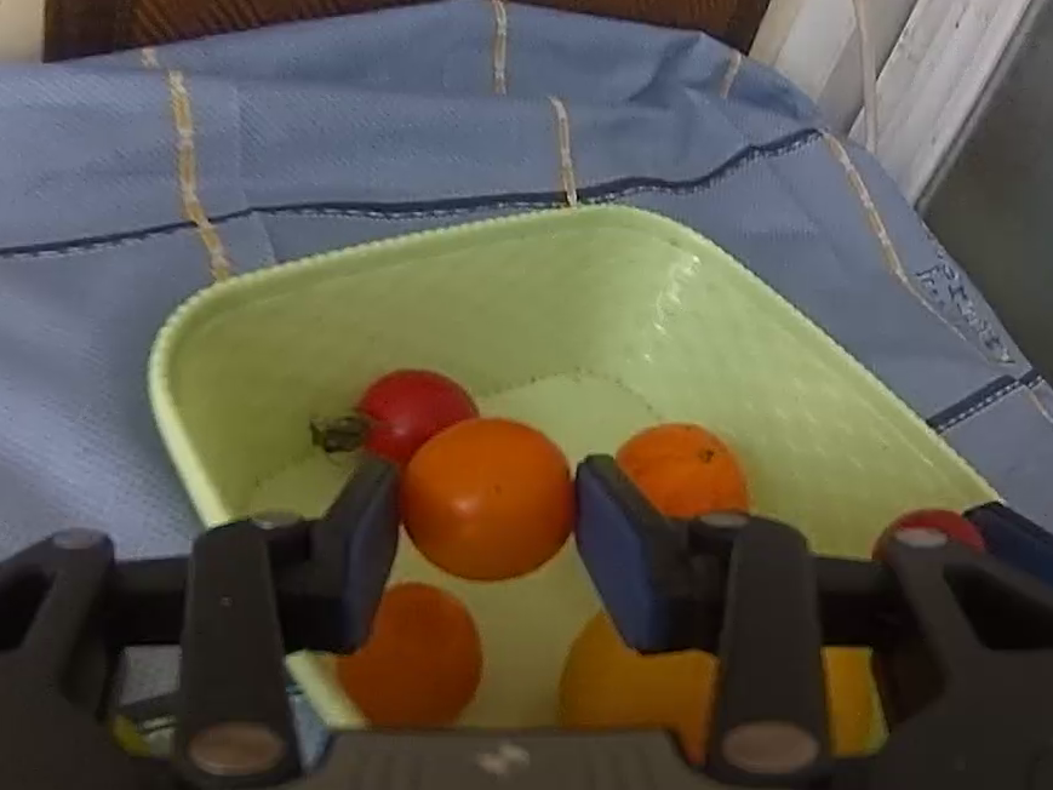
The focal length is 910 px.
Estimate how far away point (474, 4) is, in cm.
38.9
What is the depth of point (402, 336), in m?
0.229
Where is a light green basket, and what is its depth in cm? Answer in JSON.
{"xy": [597, 324], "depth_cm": 27.1}
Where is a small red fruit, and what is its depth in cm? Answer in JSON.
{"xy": [402, 411], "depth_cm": 21.2}
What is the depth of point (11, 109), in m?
0.279
